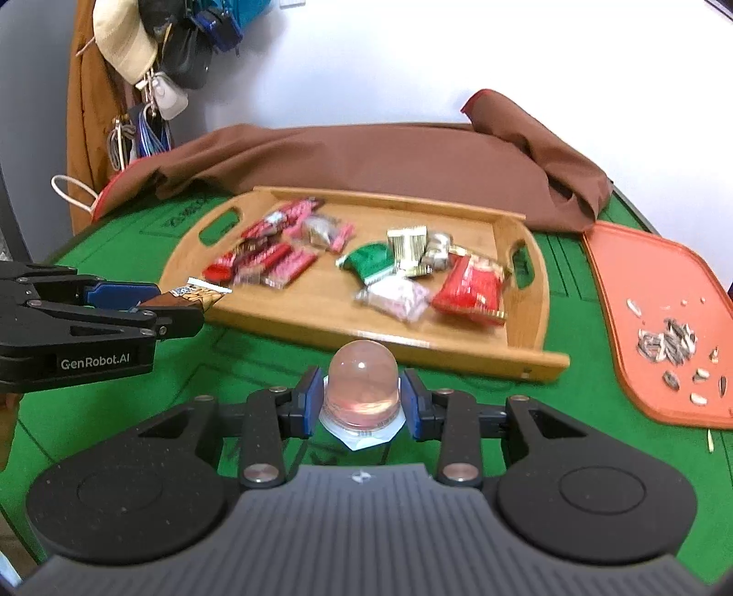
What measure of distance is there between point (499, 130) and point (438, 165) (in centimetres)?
20.9

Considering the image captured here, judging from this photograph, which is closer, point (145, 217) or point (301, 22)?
point (145, 217)

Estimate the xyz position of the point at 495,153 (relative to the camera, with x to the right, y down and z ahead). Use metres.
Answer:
(0.215, -0.224, 0.492)

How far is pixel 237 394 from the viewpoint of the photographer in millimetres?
227

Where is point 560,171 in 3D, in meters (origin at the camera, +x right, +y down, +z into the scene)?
(0.328, -0.199, 0.471)

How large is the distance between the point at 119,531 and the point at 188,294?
0.633 feet

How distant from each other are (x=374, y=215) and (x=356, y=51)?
68.0 centimetres

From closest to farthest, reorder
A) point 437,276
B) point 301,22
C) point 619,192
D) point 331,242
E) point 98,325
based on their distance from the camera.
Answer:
point 98,325 < point 437,276 < point 331,242 < point 619,192 < point 301,22

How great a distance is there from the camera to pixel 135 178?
0.462 metres

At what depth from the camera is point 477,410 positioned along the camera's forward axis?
3.35 inches

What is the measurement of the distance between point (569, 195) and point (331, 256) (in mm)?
389

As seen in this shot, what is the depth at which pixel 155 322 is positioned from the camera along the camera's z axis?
147mm

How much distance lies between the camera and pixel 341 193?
1.452 ft

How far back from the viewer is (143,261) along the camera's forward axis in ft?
1.230

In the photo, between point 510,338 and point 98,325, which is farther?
point 510,338

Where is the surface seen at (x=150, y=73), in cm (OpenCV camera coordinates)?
(-51.5, -53.0, 58.1)

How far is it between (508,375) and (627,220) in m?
0.504

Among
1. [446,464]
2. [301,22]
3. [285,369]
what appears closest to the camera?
[446,464]

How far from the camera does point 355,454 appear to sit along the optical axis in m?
0.193

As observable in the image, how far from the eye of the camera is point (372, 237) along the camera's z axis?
37.9 cm

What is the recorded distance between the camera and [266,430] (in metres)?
0.073

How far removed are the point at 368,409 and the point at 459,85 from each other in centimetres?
91.1

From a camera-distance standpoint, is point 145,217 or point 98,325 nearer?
point 98,325
